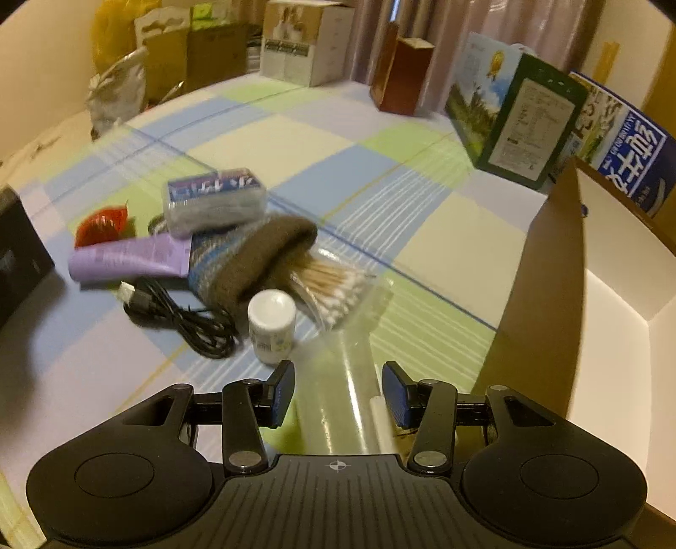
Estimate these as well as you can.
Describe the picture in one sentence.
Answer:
A black two-jaw gripper is over a table with a checked cloth, where small items such as a purple tube, a black cable and a bag of cotton swabs lie in a cluster with boxes around them.
From the camera's point of view, which is nearer: the white bottle @ 270,325 or the blue label @ 215,184? Format: JSON
Answer:
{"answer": "white bottle"}
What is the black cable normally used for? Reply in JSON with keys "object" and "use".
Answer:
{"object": "black cable", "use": "charging or connecting electronic devices"}
Please report the distance between the lens and the red packet @ 101,223. Report lengths in cm. Format: JSON
Answer:
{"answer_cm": 21.3}
Verify: the purple tube @ 126,257 has smaller depth from the camera than the point at 400,373. Format: JSON
Answer:
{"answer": false}
